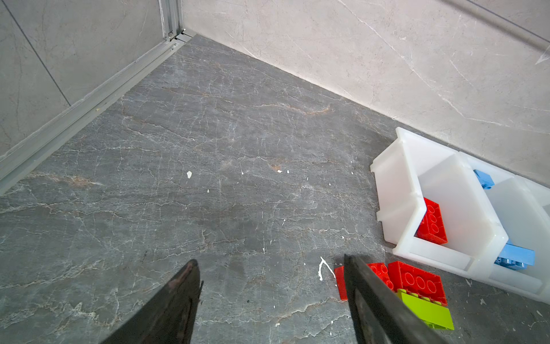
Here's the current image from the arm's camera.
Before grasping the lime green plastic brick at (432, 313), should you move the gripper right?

Yes

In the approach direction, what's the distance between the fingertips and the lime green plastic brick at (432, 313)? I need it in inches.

2.4 inches

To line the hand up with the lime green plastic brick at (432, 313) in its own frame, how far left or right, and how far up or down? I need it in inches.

Right by 7.1 inches, then down by 6.0 inches

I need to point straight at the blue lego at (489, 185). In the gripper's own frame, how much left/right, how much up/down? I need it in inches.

Right by 14.9 inches, then down by 3.8 inches

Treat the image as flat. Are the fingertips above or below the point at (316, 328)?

Above

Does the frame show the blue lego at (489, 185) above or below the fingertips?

Above

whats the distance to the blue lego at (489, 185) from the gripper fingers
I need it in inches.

17.5 inches

